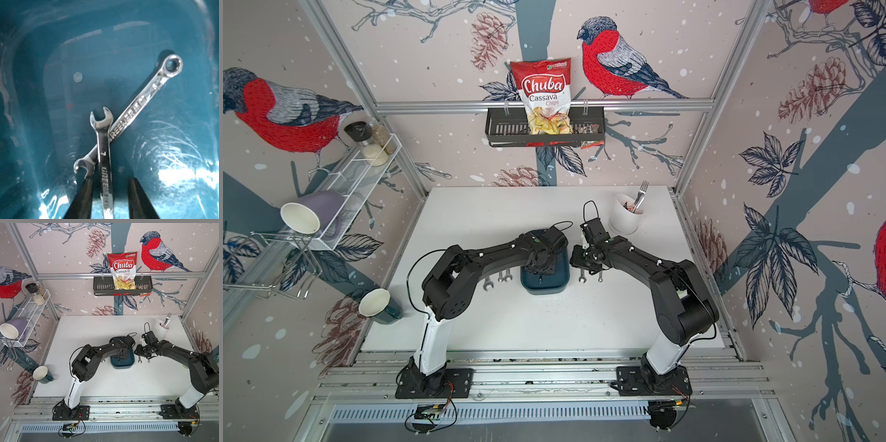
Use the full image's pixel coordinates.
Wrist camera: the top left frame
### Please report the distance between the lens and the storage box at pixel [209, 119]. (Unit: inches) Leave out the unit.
3.2

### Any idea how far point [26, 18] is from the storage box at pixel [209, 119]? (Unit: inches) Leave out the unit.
5.1

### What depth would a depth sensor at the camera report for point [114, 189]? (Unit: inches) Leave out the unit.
3.5

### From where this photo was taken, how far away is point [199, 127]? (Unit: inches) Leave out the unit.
3.3

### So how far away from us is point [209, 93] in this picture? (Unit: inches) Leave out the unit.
3.1

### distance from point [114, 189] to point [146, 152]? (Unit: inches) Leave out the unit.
1.3

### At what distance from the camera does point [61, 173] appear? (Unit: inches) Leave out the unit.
3.6

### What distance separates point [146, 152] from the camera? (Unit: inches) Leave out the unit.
3.4

